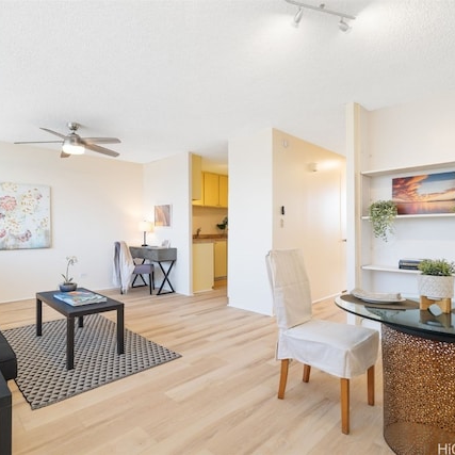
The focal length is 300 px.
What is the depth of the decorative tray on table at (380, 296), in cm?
191.2
